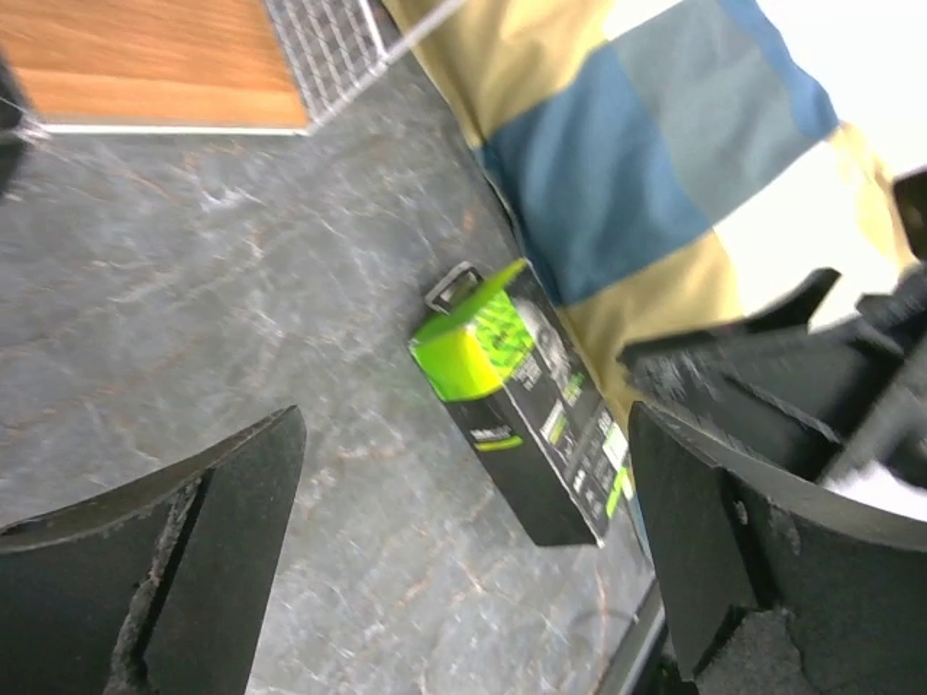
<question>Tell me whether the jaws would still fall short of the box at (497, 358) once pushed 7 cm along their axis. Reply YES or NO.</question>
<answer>YES</answer>
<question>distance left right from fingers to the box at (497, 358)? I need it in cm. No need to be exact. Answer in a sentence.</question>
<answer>Lining my fingers up with the box at (497, 358) takes a sideways move of 2 cm to the right.</answer>
